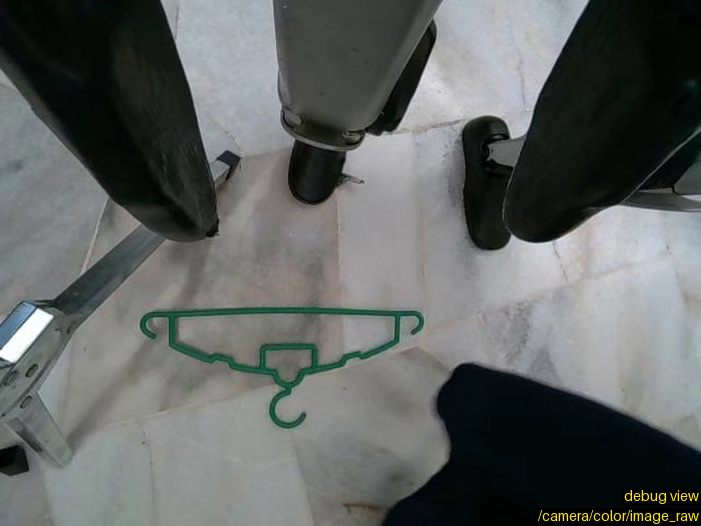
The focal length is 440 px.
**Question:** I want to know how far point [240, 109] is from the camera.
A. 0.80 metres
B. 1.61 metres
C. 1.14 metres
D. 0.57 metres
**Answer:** D

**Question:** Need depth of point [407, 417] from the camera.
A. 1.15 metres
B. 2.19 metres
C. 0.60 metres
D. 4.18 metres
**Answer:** C

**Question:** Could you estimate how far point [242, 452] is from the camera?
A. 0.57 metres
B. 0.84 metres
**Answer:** A

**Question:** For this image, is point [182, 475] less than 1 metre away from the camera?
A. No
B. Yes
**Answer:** B

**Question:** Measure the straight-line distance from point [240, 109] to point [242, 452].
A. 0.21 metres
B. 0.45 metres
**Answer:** B

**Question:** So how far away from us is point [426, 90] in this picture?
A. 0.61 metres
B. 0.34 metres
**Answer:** A

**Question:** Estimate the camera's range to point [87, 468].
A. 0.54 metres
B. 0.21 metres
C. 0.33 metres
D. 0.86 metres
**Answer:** A

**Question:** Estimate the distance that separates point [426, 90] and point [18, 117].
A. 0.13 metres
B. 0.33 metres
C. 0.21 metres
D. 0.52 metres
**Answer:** D

